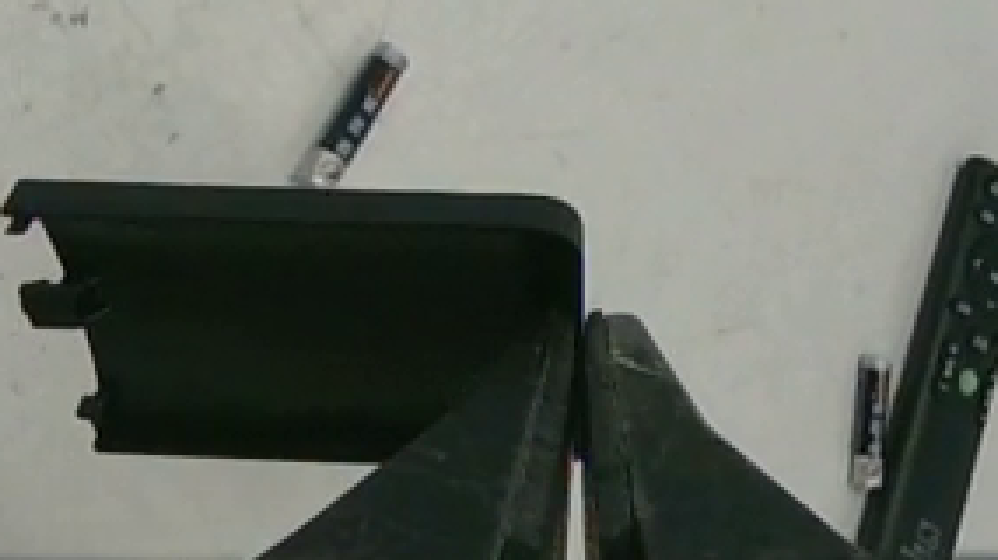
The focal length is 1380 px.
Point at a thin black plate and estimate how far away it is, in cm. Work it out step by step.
Pixel: (309, 320)
Opposite edges: (29, 316), (551, 331)
Size in the image = √((551 - 29)² + (331 - 316)²) = 522 px
Physical size ≈ 5.6 cm
Depth = focal length × physical size / size in the image = 1380 × 5.6 / 522 = 14.8 cm
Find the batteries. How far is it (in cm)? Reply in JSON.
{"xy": [351, 113], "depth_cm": 33.8}
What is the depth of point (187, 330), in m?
0.145
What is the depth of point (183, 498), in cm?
31.0
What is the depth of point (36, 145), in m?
0.297
